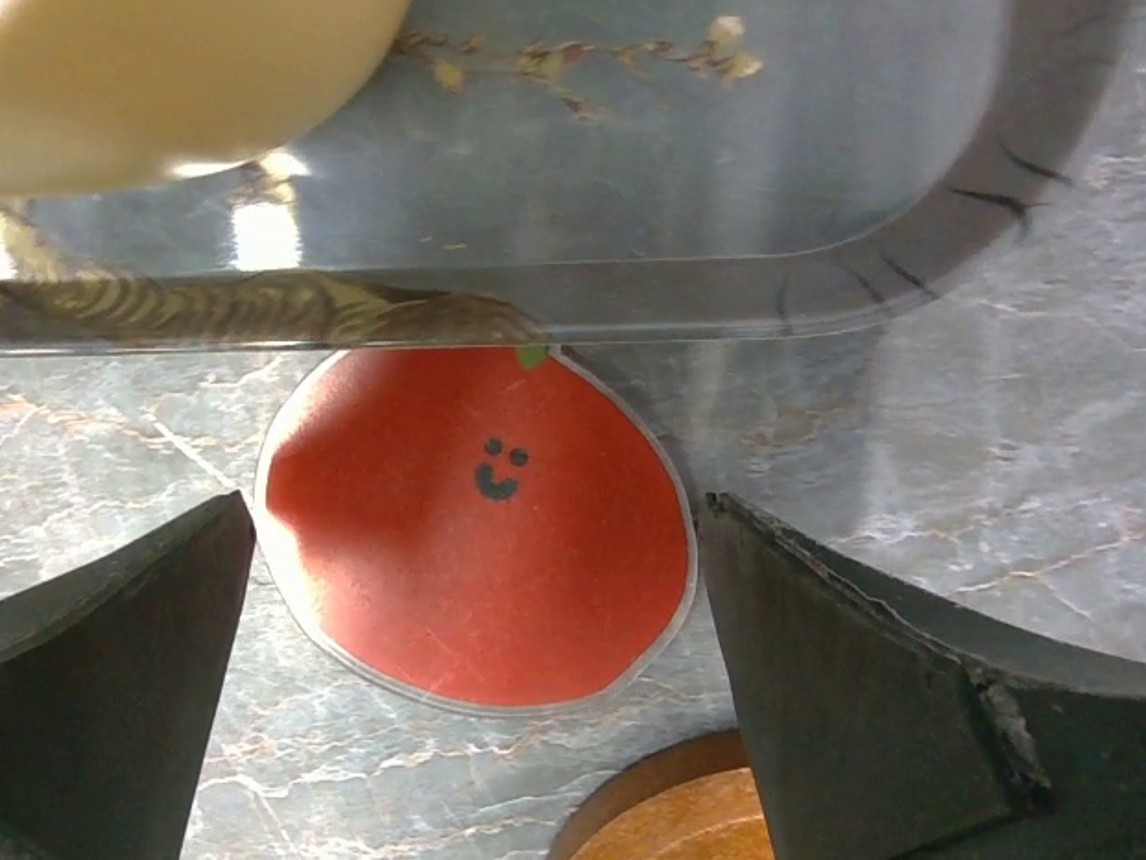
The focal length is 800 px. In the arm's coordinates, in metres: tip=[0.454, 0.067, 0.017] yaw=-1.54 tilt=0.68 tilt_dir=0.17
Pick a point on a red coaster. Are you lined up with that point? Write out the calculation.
Red coaster: at (475, 513)
Where the gripper would land if lowered straight down: (472, 506)
Gap right in the picture ≈ 0.001 m
Gap up in the picture ≈ -0.001 m
Picture right, in the arm's axes = (cos(yaw), sin(yaw)) = (cos(-1.54), sin(-1.54)) = (0.031, -1.000)
Picture up, in the arm's axes = (-sin(yaw), cos(yaw)) = (1.000, 0.031)
Move = gap right × picture right + gap up × picture up = 0.001 × (0.031, -1.000) + (-0.001) × (1.000, 0.031) = (-0.001, -0.001) m
Goal = tip + move = (0.454, 0.067) + (-0.001, -0.001) = (0.453, 0.066) m
Distance to move = √((-0.001)² + (-0.001)²) = 0.001 m
Lined up (within 0.02 m)? 0.001 < 0.02, so yes
